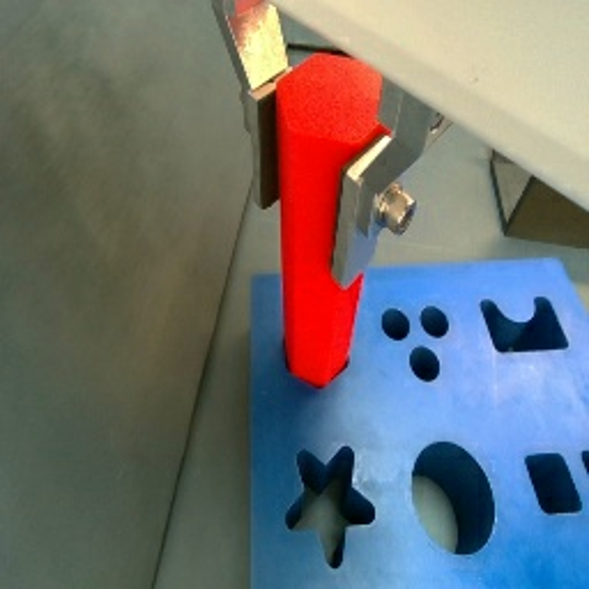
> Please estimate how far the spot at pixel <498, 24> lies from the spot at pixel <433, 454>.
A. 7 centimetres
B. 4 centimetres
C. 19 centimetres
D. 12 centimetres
C. 19 centimetres
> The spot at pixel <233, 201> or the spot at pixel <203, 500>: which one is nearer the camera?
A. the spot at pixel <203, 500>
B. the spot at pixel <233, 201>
A. the spot at pixel <203, 500>
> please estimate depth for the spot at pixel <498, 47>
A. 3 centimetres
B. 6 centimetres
B. 6 centimetres
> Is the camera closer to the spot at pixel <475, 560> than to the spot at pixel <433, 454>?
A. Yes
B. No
A. Yes
